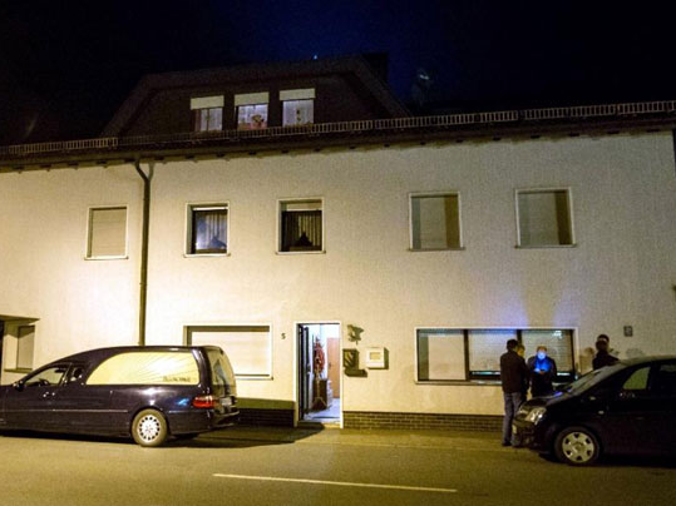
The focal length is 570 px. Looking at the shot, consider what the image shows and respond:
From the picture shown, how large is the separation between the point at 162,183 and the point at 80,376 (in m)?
5.51

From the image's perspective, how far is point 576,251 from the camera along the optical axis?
1224 centimetres

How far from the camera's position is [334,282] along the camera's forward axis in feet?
42.4

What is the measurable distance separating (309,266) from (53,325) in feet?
22.3

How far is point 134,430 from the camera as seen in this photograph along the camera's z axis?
32.5ft

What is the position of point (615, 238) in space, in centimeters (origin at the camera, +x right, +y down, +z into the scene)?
(590, -31, 1216)

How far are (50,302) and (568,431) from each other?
1229cm

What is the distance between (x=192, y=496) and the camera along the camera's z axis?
6356 millimetres

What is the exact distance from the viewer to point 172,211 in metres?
14.0

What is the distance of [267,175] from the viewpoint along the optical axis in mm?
13656

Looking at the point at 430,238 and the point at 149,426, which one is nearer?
the point at 149,426

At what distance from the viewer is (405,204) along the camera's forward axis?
12953 millimetres

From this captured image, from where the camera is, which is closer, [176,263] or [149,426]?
[149,426]

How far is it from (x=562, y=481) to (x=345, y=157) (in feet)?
27.4

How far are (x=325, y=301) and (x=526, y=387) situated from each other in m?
4.69

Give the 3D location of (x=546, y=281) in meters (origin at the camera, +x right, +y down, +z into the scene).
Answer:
(4.47, 0.61, 12.25)

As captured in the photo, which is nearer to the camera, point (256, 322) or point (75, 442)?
point (75, 442)

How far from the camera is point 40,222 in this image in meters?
14.7

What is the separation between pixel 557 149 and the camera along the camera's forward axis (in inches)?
497

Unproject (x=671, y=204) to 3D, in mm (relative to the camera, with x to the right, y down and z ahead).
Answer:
(7007, -1015, 12009)

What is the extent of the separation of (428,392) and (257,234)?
17.4 feet
